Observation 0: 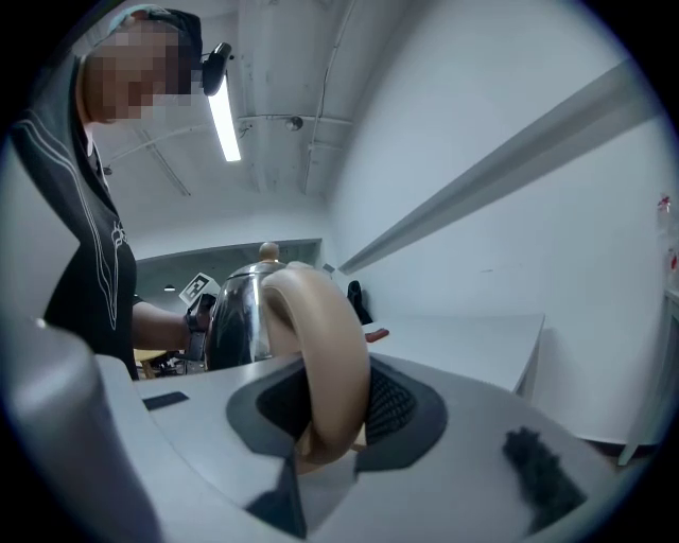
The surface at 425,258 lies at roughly 3.7 ft from the camera.
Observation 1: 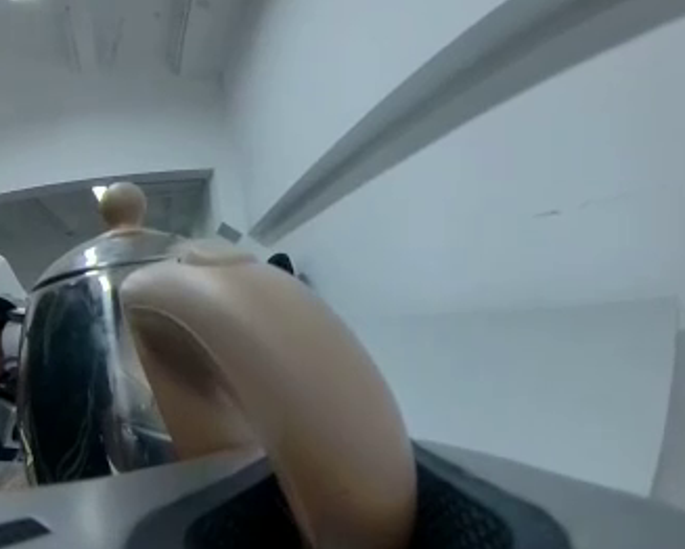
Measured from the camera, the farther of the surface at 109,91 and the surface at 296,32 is the surface at 109,91.
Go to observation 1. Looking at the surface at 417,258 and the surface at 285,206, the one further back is the surface at 285,206.
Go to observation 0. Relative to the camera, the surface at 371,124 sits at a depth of 4.0 ft.
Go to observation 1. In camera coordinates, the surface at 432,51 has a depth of 2.4 ft.
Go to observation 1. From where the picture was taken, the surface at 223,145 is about 8.5 ft away.
